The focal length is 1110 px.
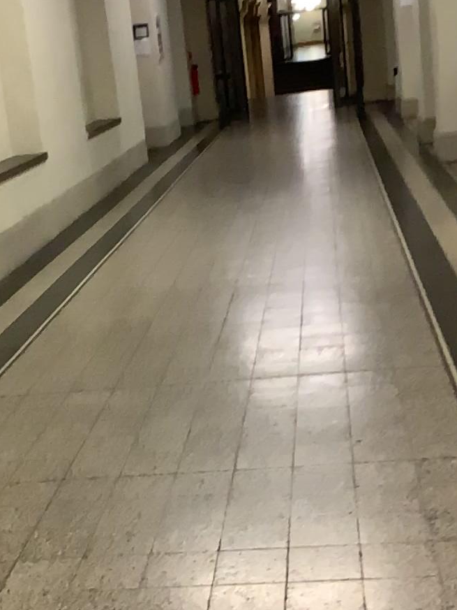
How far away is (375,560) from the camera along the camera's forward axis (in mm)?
3068

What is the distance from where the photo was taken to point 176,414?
14.4 feet

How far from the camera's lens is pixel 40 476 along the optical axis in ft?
12.7

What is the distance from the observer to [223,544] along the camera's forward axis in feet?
10.6

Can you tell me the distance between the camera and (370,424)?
13.4ft
